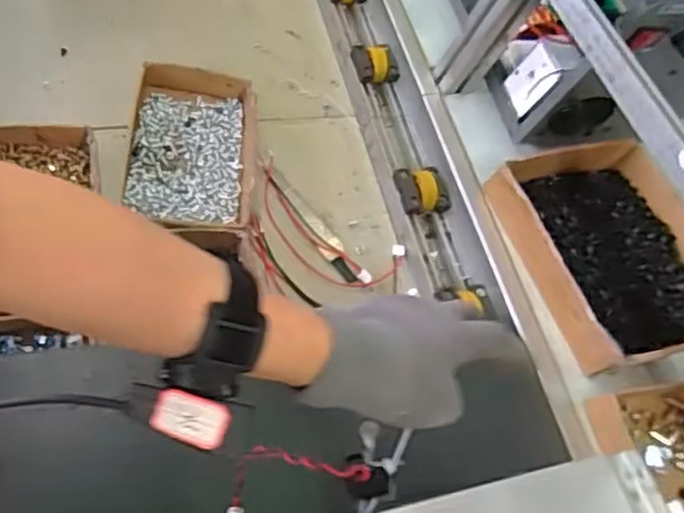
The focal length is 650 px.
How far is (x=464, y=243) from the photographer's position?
793mm

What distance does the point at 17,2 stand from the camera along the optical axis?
78.1 cm

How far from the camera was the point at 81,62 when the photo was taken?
76.0 centimetres

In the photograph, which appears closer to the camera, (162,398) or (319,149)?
(162,398)

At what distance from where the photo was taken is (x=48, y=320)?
0.31m

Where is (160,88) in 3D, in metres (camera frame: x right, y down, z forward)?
(-0.231, -0.212, 0.774)

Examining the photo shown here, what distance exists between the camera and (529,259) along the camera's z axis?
72.9 cm

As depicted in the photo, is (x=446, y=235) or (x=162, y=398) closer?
(x=162, y=398)

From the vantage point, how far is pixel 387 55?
2.793 ft

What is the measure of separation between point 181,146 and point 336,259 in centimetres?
22.6

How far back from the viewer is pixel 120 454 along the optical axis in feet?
1.74

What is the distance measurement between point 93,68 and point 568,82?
0.55m

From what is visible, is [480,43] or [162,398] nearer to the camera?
[162,398]

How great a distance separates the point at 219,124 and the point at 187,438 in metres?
0.51

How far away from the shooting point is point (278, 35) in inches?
35.74

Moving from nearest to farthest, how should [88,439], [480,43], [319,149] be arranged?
[88,439] → [480,43] → [319,149]

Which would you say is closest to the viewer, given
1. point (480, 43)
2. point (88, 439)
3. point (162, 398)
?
point (162, 398)

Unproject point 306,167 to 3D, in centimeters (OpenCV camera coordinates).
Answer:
(-5.0, -11.6, 82.5)

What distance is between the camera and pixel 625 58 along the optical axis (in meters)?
0.57

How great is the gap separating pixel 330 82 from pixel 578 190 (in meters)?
0.32

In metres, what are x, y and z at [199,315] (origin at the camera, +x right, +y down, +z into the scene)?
(-0.076, 0.030, 0.338)

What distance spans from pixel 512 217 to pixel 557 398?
17.7 centimetres

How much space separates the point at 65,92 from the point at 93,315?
20.78 inches
